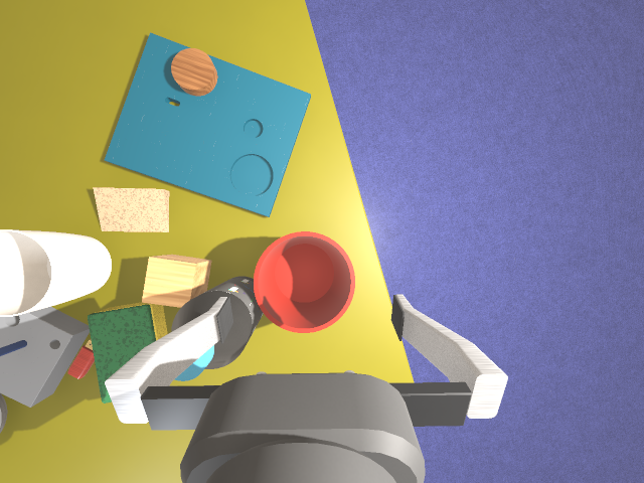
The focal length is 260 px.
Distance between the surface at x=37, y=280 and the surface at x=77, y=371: 11.5 centimeters
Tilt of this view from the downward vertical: 4 deg
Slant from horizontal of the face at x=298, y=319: 86 deg
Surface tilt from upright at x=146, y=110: 90 deg
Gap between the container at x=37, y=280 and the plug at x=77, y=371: 5.2 centimeters
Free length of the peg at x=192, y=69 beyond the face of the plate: 1.3 centimeters
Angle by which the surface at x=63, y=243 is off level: 88 deg
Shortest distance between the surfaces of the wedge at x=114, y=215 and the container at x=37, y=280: 1.2 centimeters
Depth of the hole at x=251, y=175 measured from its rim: 0.5 centimeters
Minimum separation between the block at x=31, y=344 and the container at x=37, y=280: 2.1 centimeters
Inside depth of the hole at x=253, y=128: 0.5 centimeters
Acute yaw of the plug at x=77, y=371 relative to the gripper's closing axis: 59 deg
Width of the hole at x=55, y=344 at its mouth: 1.1 centimeters
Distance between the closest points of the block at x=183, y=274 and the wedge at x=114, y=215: 2.7 centimeters
